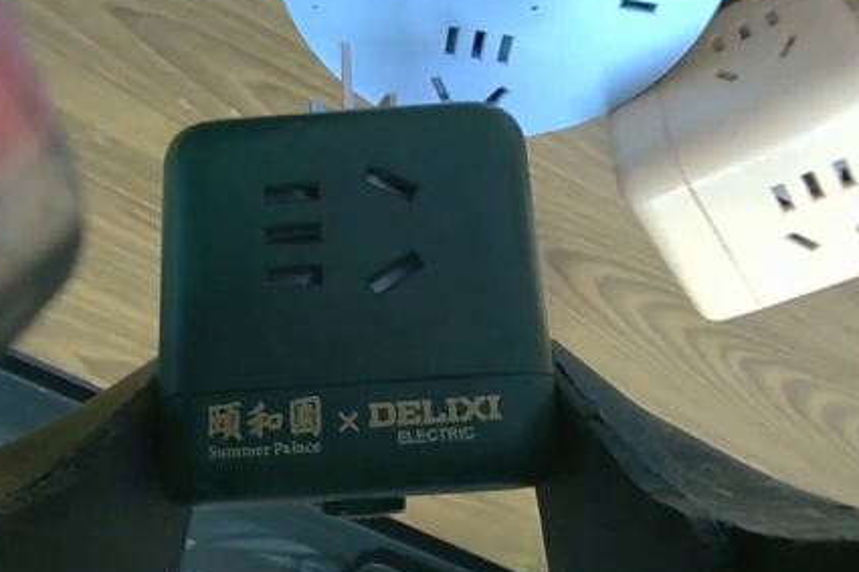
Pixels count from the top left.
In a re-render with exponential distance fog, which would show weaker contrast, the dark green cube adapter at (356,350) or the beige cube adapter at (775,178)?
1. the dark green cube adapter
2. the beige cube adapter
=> 2
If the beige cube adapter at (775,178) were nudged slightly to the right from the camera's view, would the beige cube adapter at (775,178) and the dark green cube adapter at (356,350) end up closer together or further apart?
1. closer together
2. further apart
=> 2
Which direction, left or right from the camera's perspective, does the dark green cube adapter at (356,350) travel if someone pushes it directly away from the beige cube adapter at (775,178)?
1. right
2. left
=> 2
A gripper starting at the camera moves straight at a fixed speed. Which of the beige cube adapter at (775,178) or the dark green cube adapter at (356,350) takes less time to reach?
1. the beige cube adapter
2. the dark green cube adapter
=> 2
